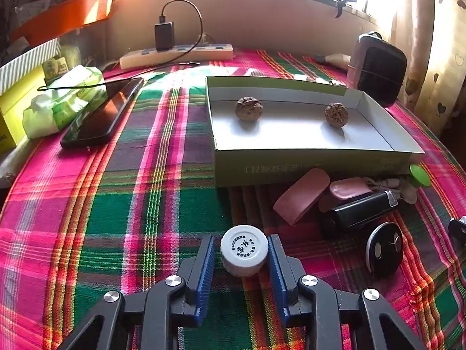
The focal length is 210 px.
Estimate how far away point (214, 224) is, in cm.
13.9
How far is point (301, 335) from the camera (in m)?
0.09
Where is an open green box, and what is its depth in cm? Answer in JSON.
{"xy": [308, 161], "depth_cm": 14.9}
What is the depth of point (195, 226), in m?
0.14
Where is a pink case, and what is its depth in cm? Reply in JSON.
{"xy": [301, 196], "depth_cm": 13.3}
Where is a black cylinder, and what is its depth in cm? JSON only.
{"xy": [359, 213], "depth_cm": 12.0}
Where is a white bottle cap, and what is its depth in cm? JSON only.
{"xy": [244, 253], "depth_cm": 10.8}
